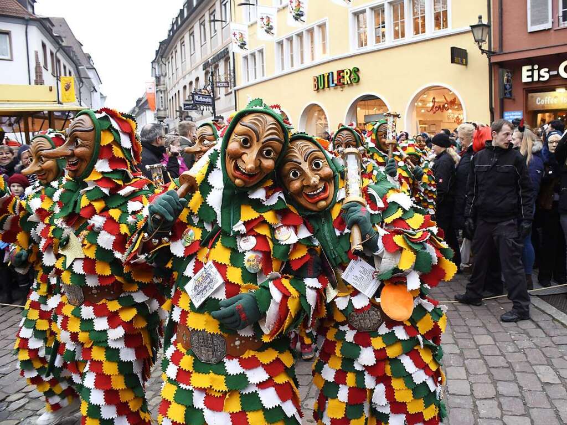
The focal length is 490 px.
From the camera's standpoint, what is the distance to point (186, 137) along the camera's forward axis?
735 cm

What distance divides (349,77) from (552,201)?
1294 centimetres

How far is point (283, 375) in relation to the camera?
2.12m

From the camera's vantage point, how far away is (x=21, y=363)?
11.1 feet

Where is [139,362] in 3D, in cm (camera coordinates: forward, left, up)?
(292, 86, -90)

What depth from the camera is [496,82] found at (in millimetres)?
13461

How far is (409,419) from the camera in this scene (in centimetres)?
238

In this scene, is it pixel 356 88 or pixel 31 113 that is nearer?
pixel 31 113

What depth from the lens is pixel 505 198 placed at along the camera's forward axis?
197 inches

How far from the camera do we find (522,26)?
1282 cm

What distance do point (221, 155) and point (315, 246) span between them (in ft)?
1.91

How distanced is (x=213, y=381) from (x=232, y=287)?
39 centimetres

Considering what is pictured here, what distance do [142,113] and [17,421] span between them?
6946 cm

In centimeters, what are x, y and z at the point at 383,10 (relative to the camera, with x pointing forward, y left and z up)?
(1666, -343, 694)

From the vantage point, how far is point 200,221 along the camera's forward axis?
85.9 inches

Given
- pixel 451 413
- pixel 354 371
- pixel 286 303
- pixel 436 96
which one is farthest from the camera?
pixel 436 96

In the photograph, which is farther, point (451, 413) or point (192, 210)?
point (451, 413)

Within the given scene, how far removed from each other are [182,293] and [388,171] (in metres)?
2.07

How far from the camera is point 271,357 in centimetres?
210

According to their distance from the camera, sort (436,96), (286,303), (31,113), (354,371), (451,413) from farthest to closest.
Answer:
(436,96)
(31,113)
(451,413)
(354,371)
(286,303)

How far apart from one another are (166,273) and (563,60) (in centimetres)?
1314

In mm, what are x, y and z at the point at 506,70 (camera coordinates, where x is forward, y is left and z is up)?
(13211, -6067, 3859)

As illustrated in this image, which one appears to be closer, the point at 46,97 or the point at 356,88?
the point at 46,97
